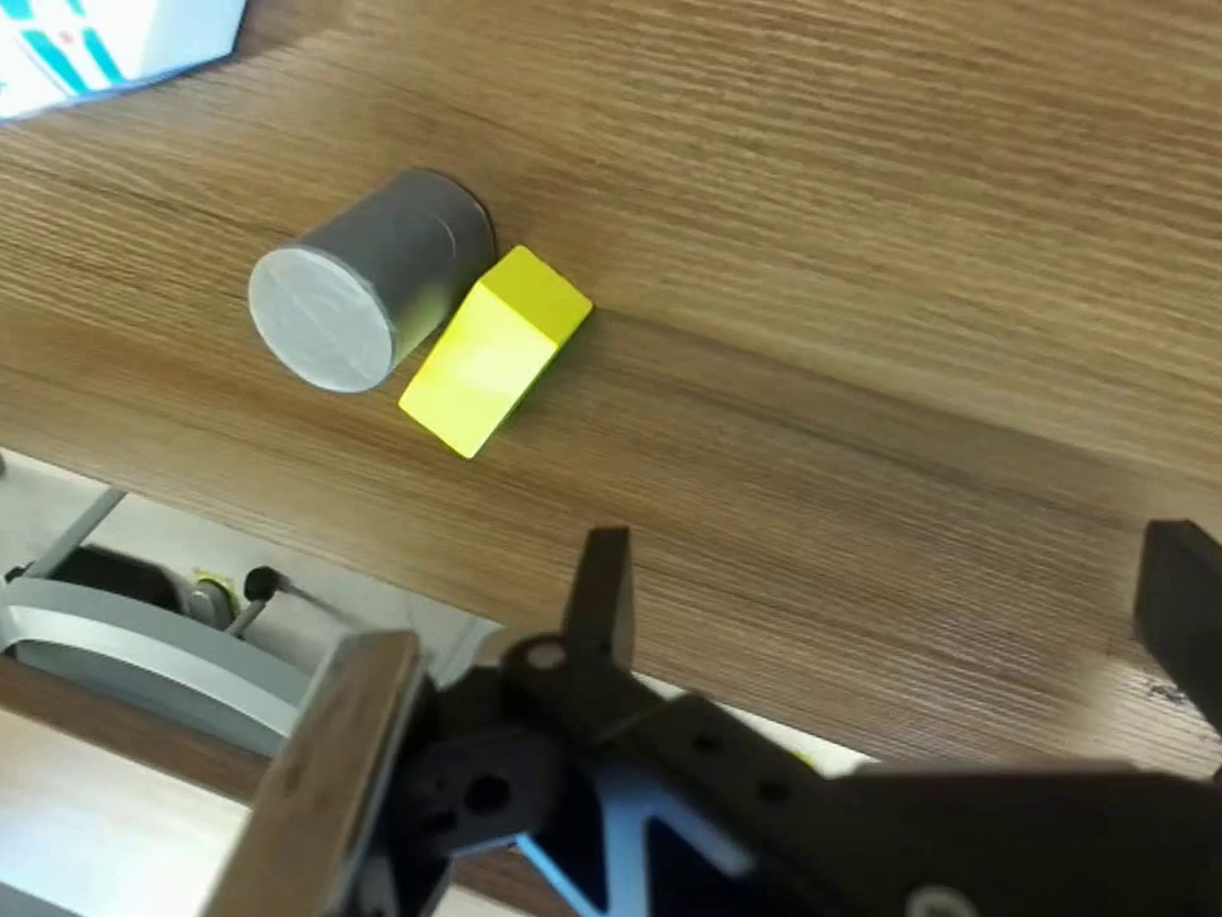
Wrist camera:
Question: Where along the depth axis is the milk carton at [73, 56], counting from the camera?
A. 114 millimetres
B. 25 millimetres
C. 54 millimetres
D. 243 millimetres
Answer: D. 243 millimetres

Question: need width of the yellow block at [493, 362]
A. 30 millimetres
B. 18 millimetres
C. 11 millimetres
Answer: A. 30 millimetres

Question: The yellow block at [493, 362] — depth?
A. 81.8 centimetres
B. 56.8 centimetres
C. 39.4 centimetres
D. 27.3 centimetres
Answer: D. 27.3 centimetres

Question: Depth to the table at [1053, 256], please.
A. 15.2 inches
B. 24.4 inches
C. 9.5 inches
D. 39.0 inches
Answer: C. 9.5 inches

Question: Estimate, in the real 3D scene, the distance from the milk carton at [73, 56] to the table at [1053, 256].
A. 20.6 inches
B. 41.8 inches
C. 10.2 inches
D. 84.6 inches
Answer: C. 10.2 inches

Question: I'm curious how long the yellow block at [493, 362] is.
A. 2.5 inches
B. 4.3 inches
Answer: A. 2.5 inches

